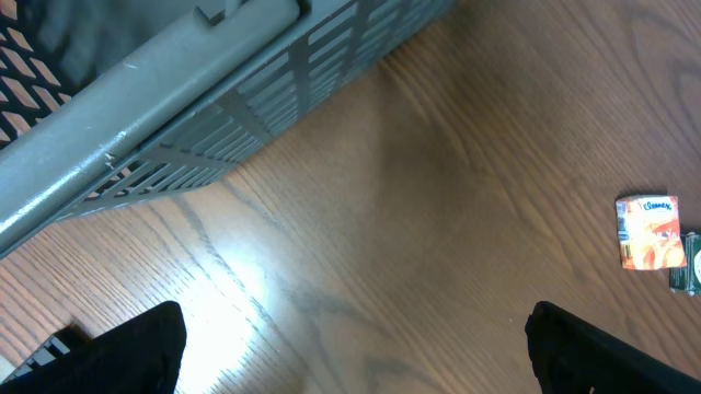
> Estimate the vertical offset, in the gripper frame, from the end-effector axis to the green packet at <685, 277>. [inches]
down 6.5 inches
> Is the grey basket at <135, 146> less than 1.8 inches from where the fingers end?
nope
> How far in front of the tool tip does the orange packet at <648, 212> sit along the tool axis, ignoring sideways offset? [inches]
9.5 inches
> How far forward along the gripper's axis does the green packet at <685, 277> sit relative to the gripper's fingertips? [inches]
8.9 inches
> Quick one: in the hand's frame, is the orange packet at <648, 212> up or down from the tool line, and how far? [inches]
down 3.8 inches
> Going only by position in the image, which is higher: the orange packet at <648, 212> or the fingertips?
the orange packet at <648, 212>
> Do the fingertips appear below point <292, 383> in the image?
nope
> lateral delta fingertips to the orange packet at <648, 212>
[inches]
right 11.7 inches
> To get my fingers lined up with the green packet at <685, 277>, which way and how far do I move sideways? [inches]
right 13.7 inches
